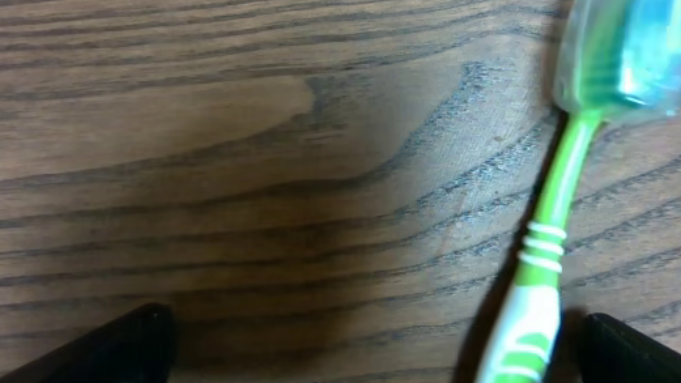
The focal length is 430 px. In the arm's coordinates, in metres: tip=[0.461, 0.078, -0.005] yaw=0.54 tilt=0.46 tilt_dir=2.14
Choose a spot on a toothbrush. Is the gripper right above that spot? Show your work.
Toothbrush: pixel (628, 62)
Where the gripper would land: (371, 320)
Offset right in the image ≈ 0.052 m
Offset up in the image ≈ 0.058 m
Image right, in the arm's axes = (cos(yaw), sin(yaw)) = (cos(0.54), sin(0.54)) = (0.858, 0.514)
Image up, in the arm's axes = (-sin(yaw), cos(yaw)) = (-0.514, 0.858)
Move = offset right × image right + offset up × image up = 0.052 × (0.858, 0.514) + 0.058 × (-0.514, 0.858) = (0.015, 0.076) m
New position = tip + move = (0.461, 0.078) + (0.015, 0.076) = (0.476, 0.154) m
Length of the move = √(0.015² + 0.076²) = 0.077 m
Lined up (within 0.02 m)? 0.077 ≥ 0.02, so no
